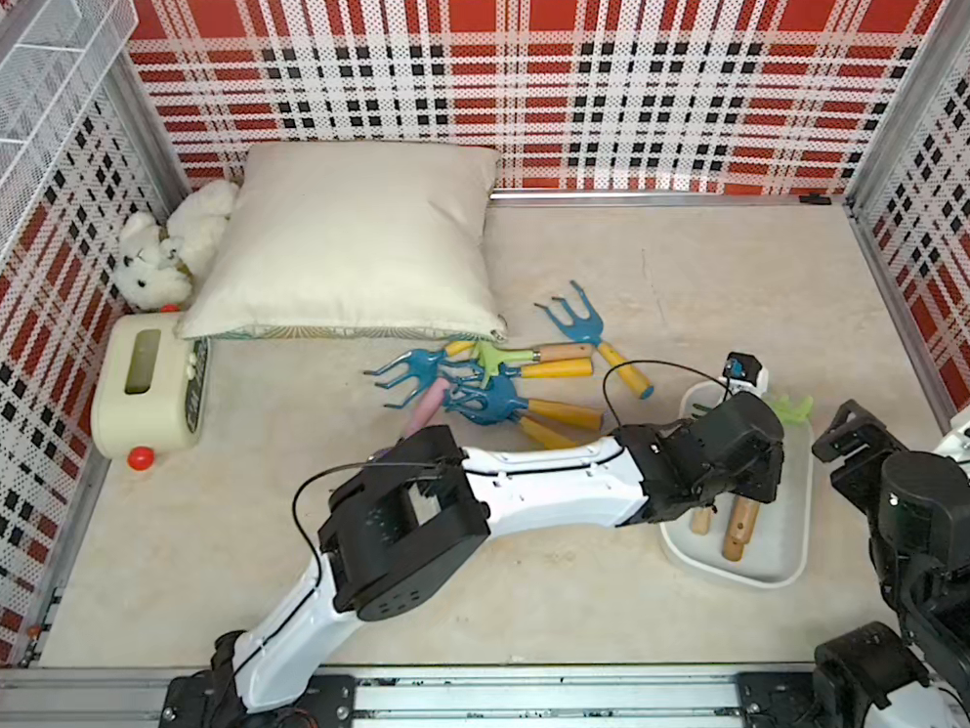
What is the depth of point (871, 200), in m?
1.243
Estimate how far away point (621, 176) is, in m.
1.285
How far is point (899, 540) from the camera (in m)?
0.545
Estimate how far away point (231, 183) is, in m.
1.113
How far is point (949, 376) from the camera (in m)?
1.054
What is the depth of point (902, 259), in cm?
116.9
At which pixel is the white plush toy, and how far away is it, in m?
(157, 258), 1.053 m
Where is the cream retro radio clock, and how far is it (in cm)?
(149, 384), 89.9 cm
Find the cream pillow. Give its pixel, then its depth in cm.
(353, 239), 102.0 cm
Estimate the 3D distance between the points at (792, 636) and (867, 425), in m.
0.318
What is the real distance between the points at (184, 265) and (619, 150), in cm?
73.2
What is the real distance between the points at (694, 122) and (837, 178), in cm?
29.4
